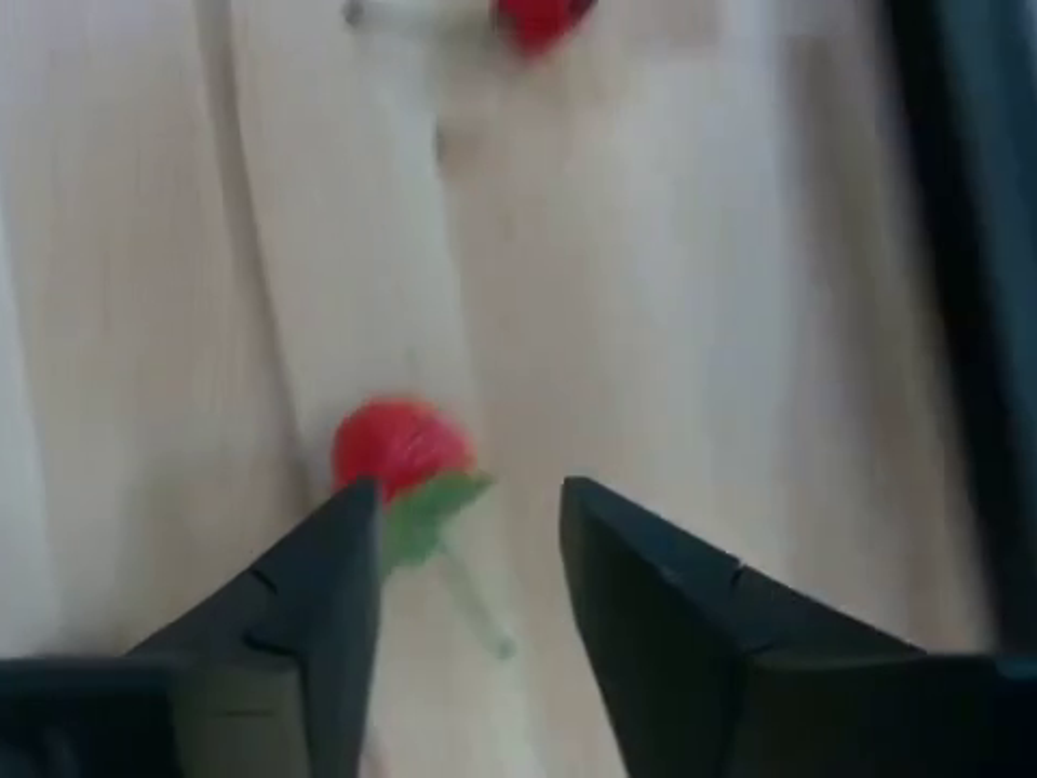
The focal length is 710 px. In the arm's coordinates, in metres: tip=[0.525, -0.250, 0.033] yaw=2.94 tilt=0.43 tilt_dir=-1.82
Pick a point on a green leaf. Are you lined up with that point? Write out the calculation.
Green leaf: pixel (426, 517)
Going straight down, the gripper lands at: (474, 488)
Error right in the picture ≈ -0.009 m
Error up in the picture ≈ -0.006 m
Picture right, in the arm's axes = (cos(yaw), sin(yaw)) = (cos(2.94), sin(2.94)) = (-0.980, 0.200)
Picture up, in the arm's axes = (-sin(yaw), cos(yaw)) = (-0.200, -0.980)
Move = error right · picture right + error up · picture up = -0.009 · (-0.980, 0.200) + (-0.006) · (-0.200, -0.980) = (0.010, 0.004) m
Goal = tip + move = (0.525, -0.250) + (0.010, 0.004) = (0.535, -0.246) m
Length of the move = √(0.010² + 0.004²) = 0.011 m
Lined up (within 0.02 m)? 0.011 < 0.02, so yes
